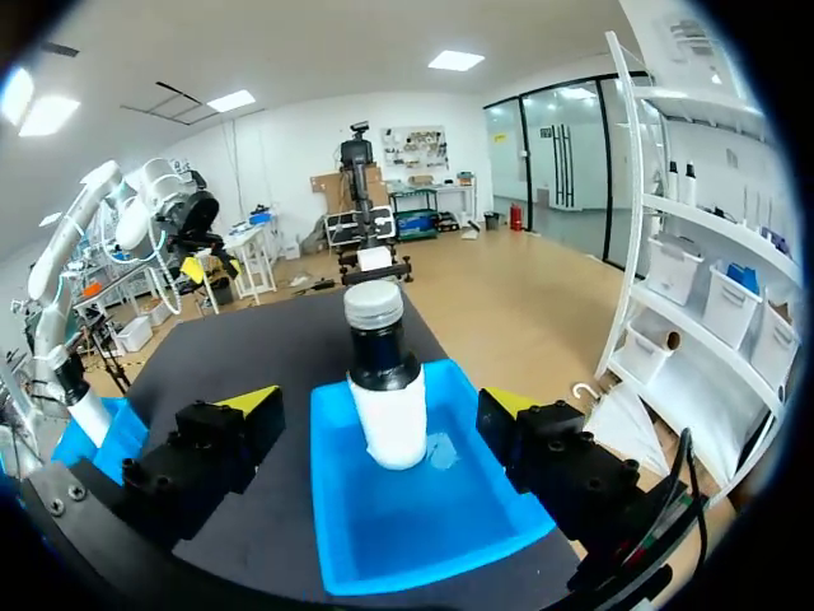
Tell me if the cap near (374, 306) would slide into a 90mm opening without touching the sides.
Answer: Yes
